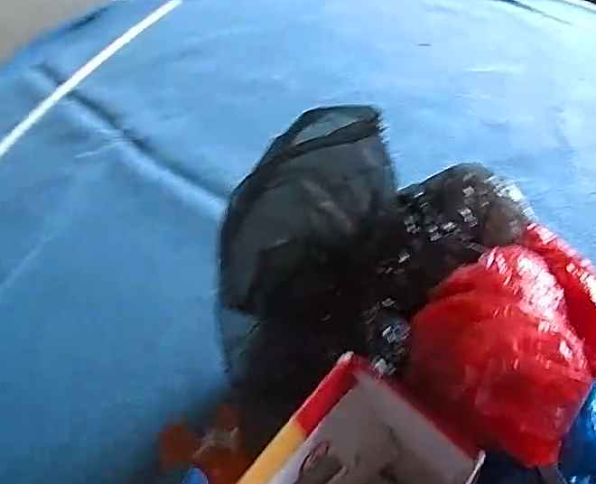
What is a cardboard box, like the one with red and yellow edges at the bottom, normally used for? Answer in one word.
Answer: Packaging
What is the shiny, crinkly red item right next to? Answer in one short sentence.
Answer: It is next to the black sheer, crumpled item.
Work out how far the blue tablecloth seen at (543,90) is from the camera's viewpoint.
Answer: Roughly 36.6 cm.
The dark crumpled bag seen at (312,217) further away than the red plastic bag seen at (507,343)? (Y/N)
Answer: Y
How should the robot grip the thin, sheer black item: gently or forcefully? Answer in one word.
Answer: Gently
